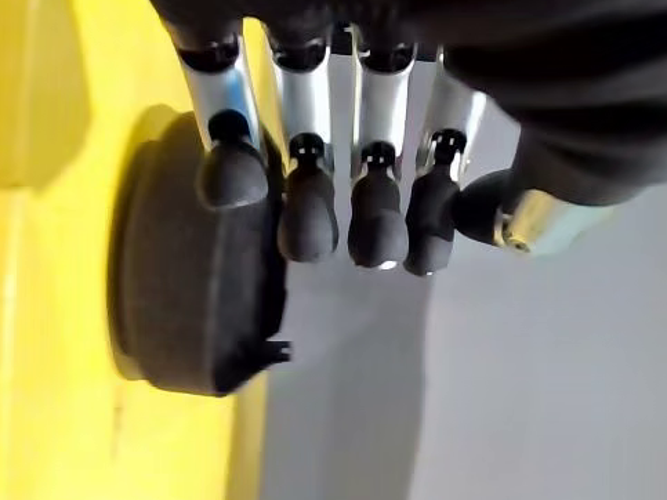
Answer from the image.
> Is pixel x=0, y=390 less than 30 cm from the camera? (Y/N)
Y
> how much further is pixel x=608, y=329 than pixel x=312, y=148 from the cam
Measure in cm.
Around 72.9 cm deeper.
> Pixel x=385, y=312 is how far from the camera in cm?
Pixel x=385, y=312 sits about 86.2 cm away.
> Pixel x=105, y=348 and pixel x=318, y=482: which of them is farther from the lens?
The farther one is pixel x=318, y=482.
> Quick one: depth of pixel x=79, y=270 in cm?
Looks like 17.8 cm.
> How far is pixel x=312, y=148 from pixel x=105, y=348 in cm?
Close to 14.4 cm.
